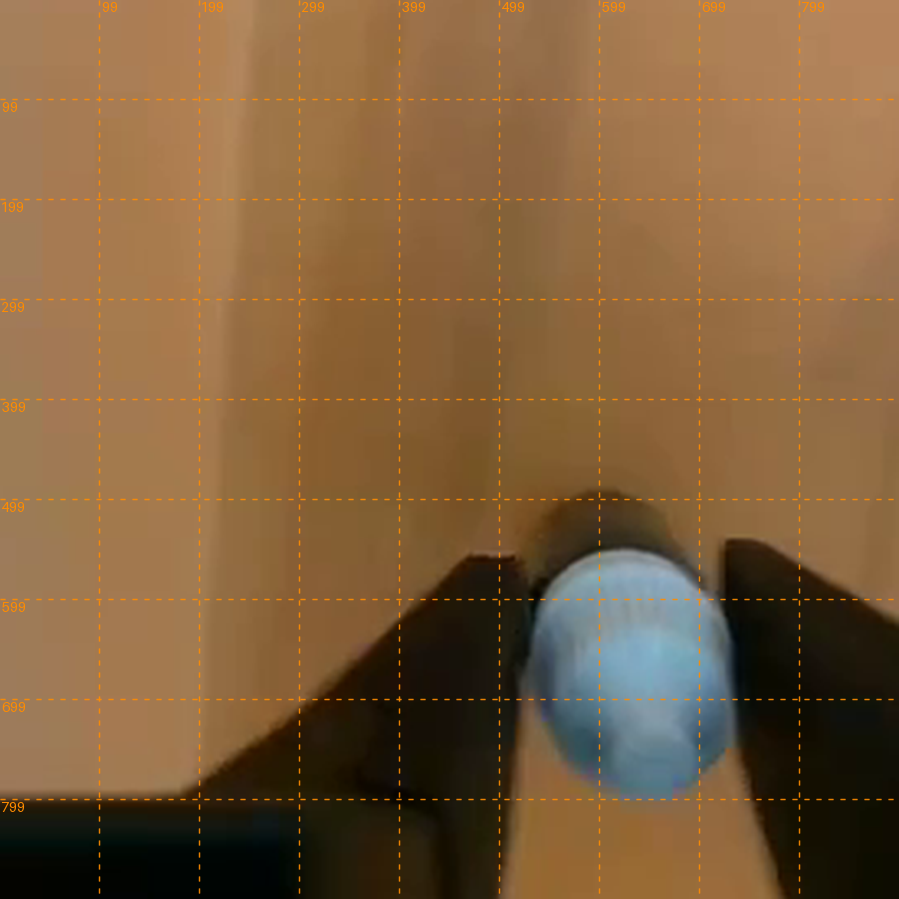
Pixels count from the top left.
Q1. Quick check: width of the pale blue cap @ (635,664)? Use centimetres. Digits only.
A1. 1.7

